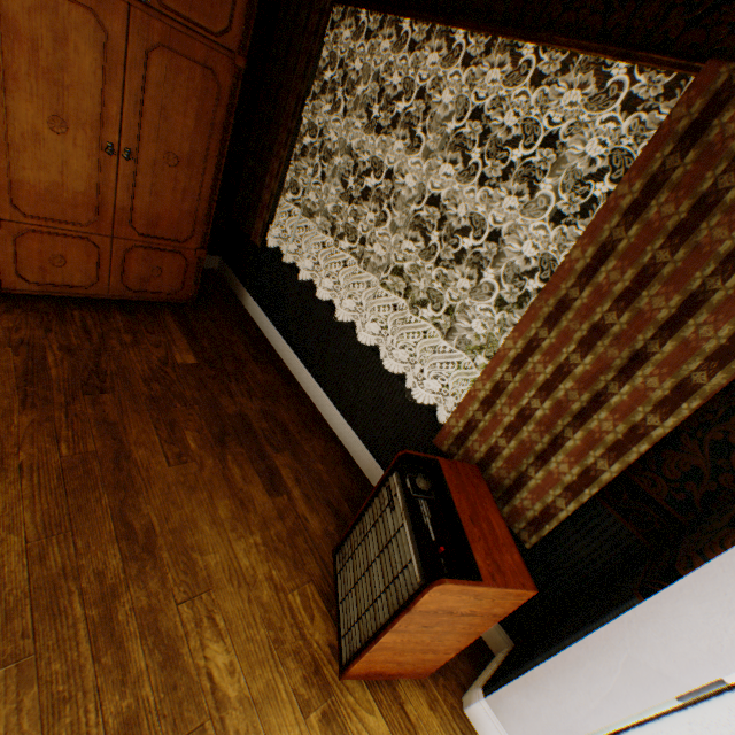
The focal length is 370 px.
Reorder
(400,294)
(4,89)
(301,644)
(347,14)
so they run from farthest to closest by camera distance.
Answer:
(400,294) > (347,14) > (4,89) > (301,644)

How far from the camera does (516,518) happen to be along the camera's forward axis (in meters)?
1.82

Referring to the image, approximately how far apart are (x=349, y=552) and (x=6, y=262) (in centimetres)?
296

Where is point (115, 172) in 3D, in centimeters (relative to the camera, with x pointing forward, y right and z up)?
(253, -173, 134)

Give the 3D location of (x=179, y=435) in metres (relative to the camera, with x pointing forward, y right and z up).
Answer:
(2.34, -1.19, -0.43)

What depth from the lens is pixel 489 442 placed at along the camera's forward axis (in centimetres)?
189

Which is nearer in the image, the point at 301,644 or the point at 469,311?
the point at 301,644

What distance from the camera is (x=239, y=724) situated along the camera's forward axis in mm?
1418

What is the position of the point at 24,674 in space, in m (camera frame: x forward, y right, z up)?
(1.29, -1.21, -1.08)

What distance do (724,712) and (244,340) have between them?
3.51m

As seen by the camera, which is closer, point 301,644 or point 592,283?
point 592,283

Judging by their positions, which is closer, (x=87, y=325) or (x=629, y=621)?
(x=629, y=621)

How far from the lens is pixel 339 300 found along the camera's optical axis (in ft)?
9.93

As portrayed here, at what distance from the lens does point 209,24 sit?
232cm

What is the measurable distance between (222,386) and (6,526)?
4.70ft

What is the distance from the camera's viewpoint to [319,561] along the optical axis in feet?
6.77

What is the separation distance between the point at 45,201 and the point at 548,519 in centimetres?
353

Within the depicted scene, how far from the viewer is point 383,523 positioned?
5.63ft

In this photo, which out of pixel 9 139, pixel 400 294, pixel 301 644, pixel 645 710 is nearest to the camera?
pixel 645 710

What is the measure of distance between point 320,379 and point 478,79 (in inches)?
87.7

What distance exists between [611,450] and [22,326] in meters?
3.55

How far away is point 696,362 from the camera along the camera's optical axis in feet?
4.27

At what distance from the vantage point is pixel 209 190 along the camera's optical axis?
294 cm
